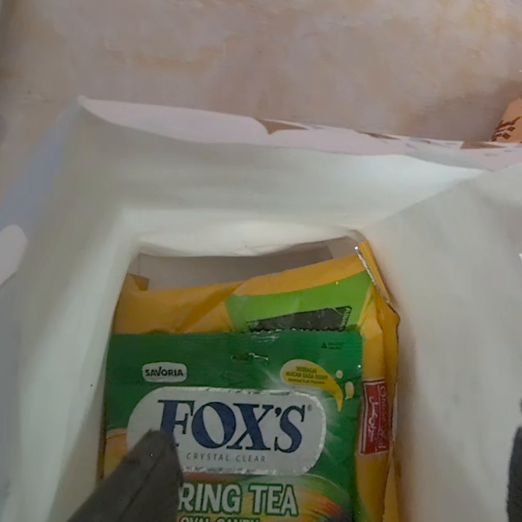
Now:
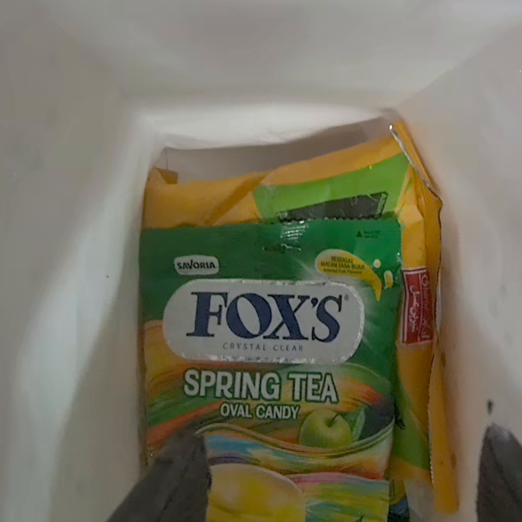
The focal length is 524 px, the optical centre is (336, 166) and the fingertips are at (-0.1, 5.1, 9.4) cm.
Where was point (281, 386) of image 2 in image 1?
[241, 499]
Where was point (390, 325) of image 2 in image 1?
[350, 436]
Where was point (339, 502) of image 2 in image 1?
out of view
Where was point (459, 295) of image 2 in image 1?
[415, 405]
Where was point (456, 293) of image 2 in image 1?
[412, 403]
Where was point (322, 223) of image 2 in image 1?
[290, 334]
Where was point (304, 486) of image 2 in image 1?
out of view
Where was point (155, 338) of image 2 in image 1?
[118, 446]
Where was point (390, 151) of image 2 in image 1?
[354, 269]
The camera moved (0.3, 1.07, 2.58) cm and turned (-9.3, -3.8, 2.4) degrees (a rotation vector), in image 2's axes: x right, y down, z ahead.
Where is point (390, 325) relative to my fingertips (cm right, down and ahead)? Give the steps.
Match in image 1: (350, 436)
Lens distortion: small, but non-square pixels can throw off triangulation
Depth by eye: about 23.4 cm
Right of the camera: about 2.4 cm
Down from the camera: about 6.7 cm
From the fingertips = (right, down, depth) - fingertips = (2.4, 6.7, 23.4) - (-0.1, 5.1, 9.4) = (2.5, 1.6, 14.0) cm
Is that point where the fingertips would close? no
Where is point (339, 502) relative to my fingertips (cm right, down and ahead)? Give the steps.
Match in image 1: out of view, so can't triangulate
Depth by eye: about 21.7 cm
Right of the camera: about 0.1 cm
Down from the camera: about 13.1 cm
From the fingertips = (right, down, depth) - fingertips = (0.1, 13.1, 21.7) - (-0.1, 5.1, 9.4) = (0.2, 8.0, 12.3) cm
Is that point where the fingertips would close? no
